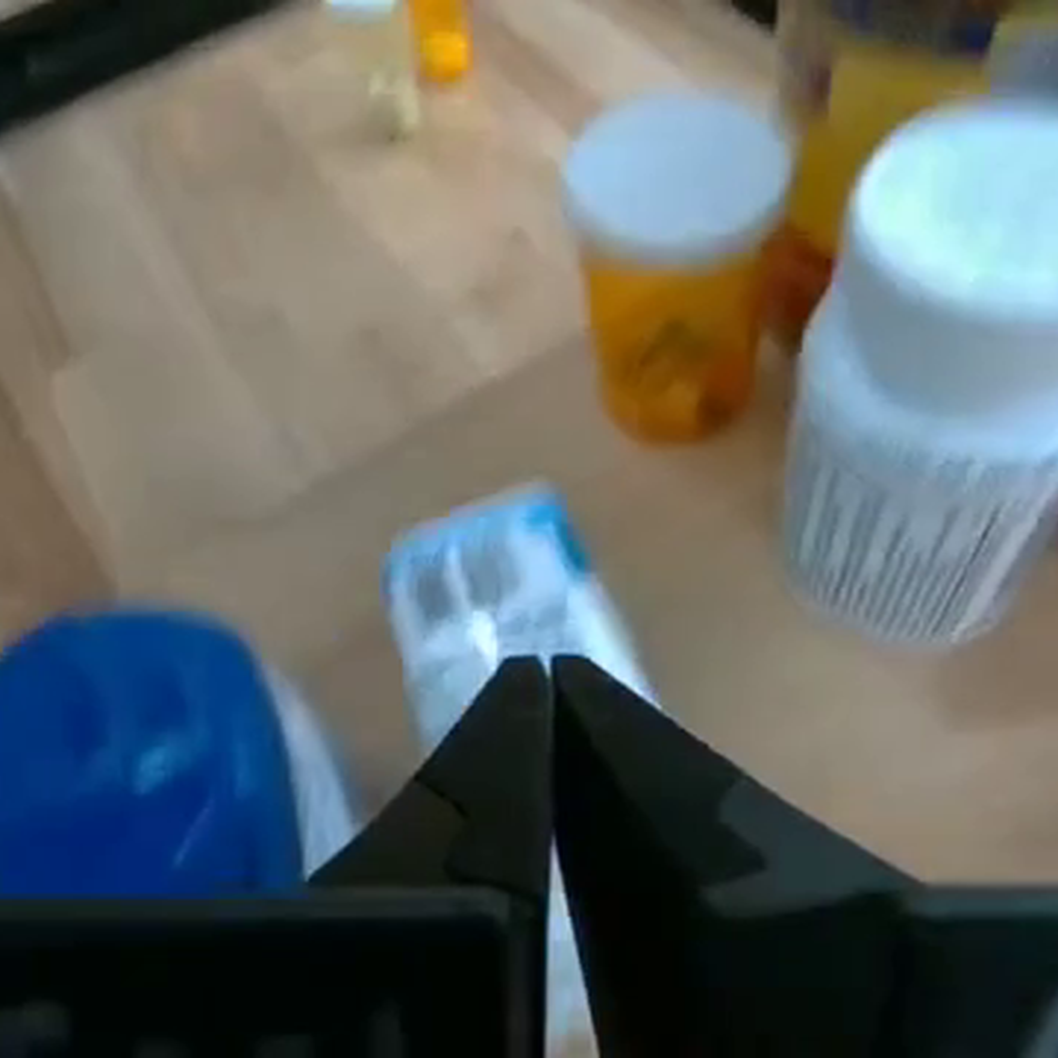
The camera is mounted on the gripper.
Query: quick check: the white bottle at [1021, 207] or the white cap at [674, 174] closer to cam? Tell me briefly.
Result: That's the white bottle.
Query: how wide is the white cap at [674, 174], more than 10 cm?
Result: Nope.
